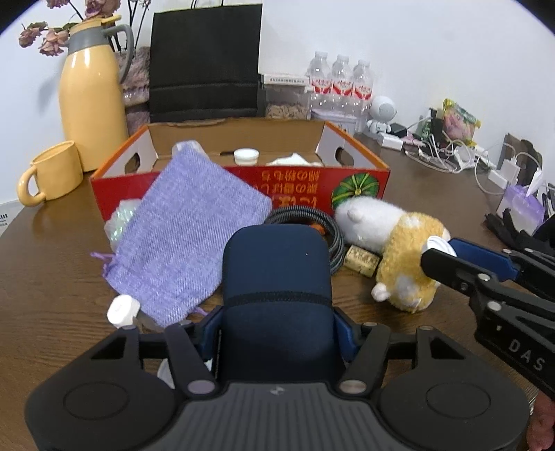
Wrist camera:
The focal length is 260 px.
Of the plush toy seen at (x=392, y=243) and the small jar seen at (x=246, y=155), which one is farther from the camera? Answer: The small jar
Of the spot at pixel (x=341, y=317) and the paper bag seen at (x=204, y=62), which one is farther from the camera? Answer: The paper bag seen at (x=204, y=62)
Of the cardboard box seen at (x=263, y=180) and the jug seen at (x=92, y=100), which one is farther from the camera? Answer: The jug
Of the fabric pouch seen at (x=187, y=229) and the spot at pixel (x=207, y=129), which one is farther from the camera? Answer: The spot at pixel (x=207, y=129)
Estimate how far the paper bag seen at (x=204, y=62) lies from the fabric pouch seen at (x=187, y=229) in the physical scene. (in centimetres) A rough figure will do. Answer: Approx. 47 centimetres
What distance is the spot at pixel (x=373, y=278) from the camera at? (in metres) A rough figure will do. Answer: Approx. 0.23 metres
